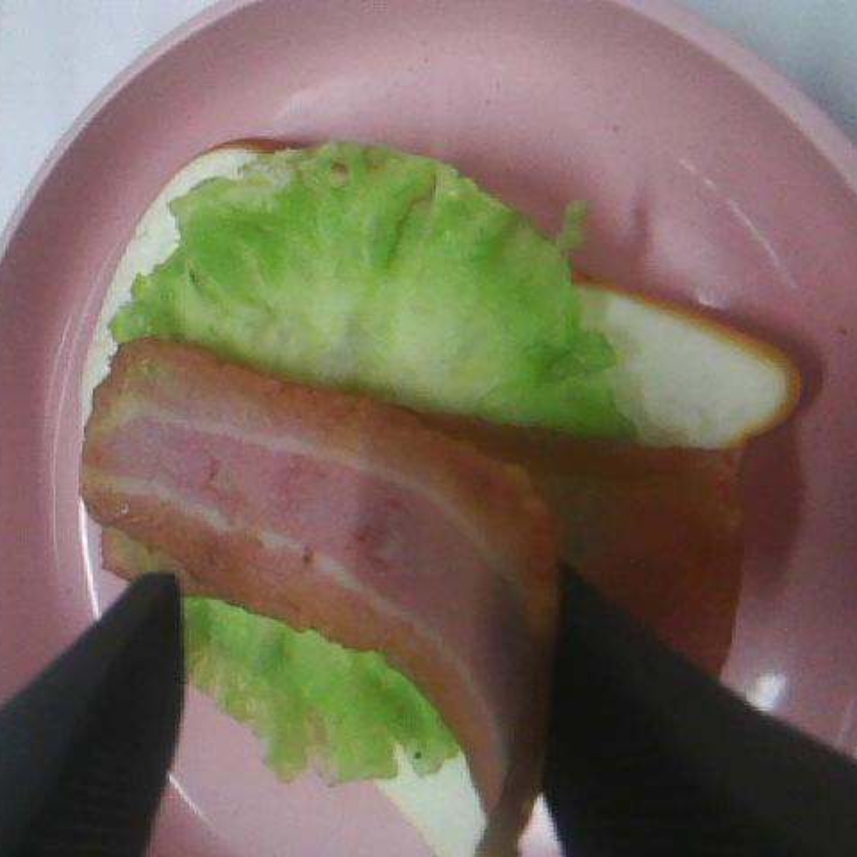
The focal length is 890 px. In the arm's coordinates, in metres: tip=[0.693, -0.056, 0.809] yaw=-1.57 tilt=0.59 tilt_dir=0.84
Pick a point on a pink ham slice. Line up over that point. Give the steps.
Pink ham slice: pixel (313, 507)
Where the gripper would land: (464, 558)
Offset right in the picture ≈ -0.017 m
Offset up in the picture ≈ 0.013 m
Picture right, in the arm's axes = (cos(yaw), sin(yaw)) = (cos(-1.57), sin(-1.57)) = (0.001, -1.000)
Picture up, in the arm's axes = (-sin(yaw), cos(yaw)) = (1.000, 0.001)
Move = offset right × picture right + offset up × picture up = -0.017 × (0.001, -1.000) + 0.013 × (1.000, 0.001) = (0.013, 0.017) m
Target = tip + move = (0.693, -0.056) + (0.013, 0.017) = (0.706, -0.039) m
Length of the move = √(0.013² + 0.017²) = 0.021 m
Lined up before moving (within 0.02 m)? 0.021 ≥ 0.02, so no
